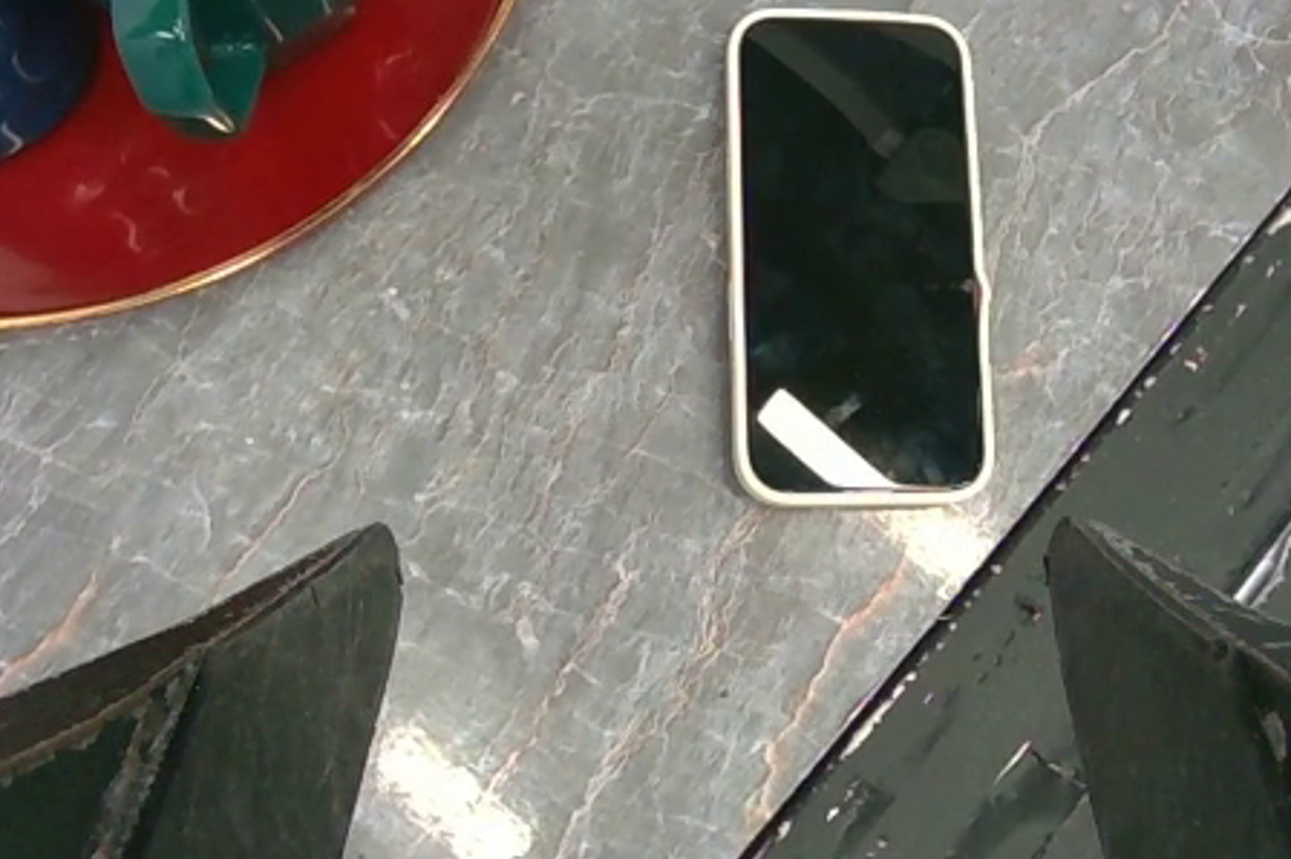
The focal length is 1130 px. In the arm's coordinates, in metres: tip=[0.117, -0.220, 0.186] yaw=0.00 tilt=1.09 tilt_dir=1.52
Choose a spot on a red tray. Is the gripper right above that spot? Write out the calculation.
Red tray: pixel (116, 214)
Going straight down, the gripper lands at: (675, 609)
Error right in the image ≈ -0.160 m
Error up in the image ≈ 0.111 m
Image right, in the arm's axes = (cos(yaw), sin(yaw)) = (cos(0.00), sin(0.00)) = (1.000, 0.000)
Image up, in the arm's axes = (-sin(yaw), cos(yaw)) = (0.000, 1.000)
Move = error right * image right + error up * image up = -0.160 * (1.000, 0.000) + 0.111 * (0.000, 1.000) = (-0.160, 0.111) m
New position = tip + move = (0.117, -0.220) + (-0.160, 0.111) = (-0.043, -0.109) m
Distance to move = sqrt((-0.160)^2 + 0.111^2) = 0.195 m
Lined up (within 0.02 m)? 0.195 >= 0.02, so no
